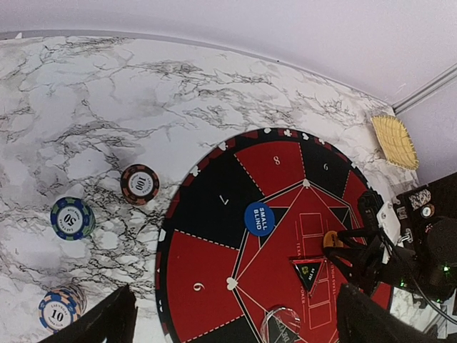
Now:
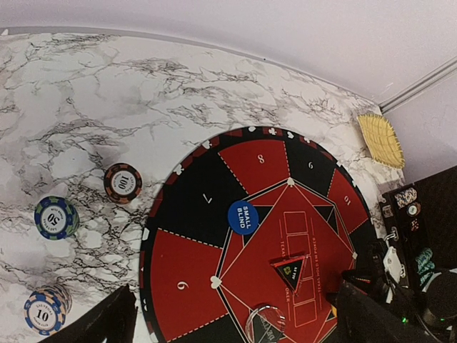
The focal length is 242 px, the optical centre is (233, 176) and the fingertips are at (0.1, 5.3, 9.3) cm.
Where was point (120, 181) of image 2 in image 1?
[137, 182]
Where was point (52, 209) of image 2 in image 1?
[69, 210]
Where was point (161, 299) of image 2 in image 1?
[176, 301]
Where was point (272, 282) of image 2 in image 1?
[287, 284]
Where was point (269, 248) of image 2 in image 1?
[285, 249]
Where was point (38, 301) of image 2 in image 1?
[53, 302]
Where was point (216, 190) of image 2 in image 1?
[233, 191]
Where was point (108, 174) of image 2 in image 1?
[125, 175]
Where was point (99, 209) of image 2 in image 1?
[115, 210]
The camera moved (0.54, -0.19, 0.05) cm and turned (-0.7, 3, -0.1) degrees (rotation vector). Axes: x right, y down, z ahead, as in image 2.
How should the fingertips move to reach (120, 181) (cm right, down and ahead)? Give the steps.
Match in image 1: (137, 182)
Lens distortion: small
Without the rotation = (137, 182) rotated by (0.7, -3, 0.1) degrees = (122, 179)
Shift in x = 122 - 120 = 2 px, too small to triangulate
Depth ≈ 23.3 cm
Right of the camera ≈ -11.8 cm
Down from the camera ≈ 0.5 cm
Offset = (right, down, depth) - fingertips = (-11.8, 0.5, 23.3) - (0.1, 5.3, 9.3) = (-11.9, -4.8, 14.0) cm
Between the fingers? no
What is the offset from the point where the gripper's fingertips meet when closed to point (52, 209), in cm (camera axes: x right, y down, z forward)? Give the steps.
Match in image 1: (69, 210)
Lens distortion: too large to triangulate
Depth ≈ 18.5 cm
Right of the camera ≈ -17.3 cm
Down from the camera ≈ 3.2 cm
Offset = (right, down, depth) - fingertips = (-17.3, 3.2, 18.5) - (0.1, 5.3, 9.3) = (-17.4, -2.1, 9.2) cm
Between the fingers? no
